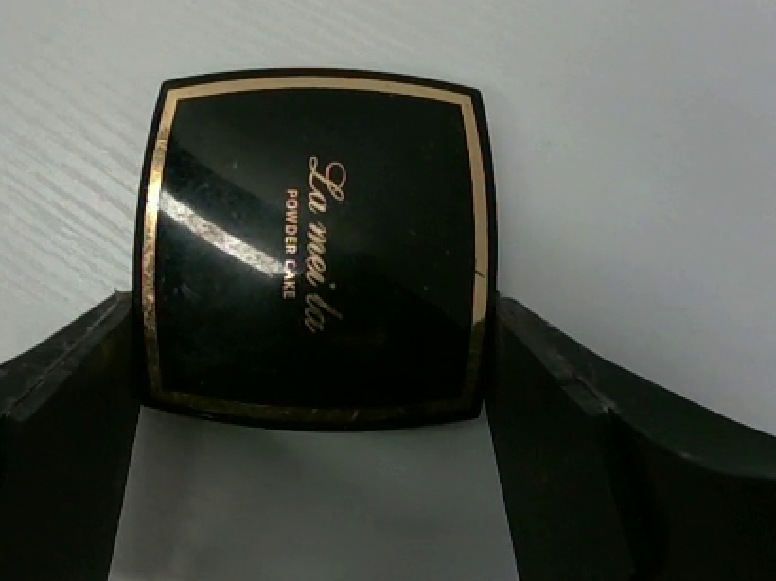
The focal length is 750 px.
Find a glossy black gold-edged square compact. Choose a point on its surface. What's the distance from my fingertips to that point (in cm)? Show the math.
Where the fingertips would meet: pixel (311, 311), depth ~ 14.9 cm
Glossy black gold-edged square compact: pixel (315, 214), depth ~ 13.4 cm
Ahead = object depth - fingertip depth = 13.4 - 14.9 = -1.5 cm
Right of the fingertips ~ 0.1 cm
Down from the fingertips ~ -1.9 cm
Straight-line distance = sqrt(ahead**2 + right**2 + down**2) = sqrt((-1.5)**2 + 0.1**2 + (-1.9)**2) = 2.4 cm
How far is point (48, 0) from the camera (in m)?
0.161
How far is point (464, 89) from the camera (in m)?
0.143
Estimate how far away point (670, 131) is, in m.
0.154
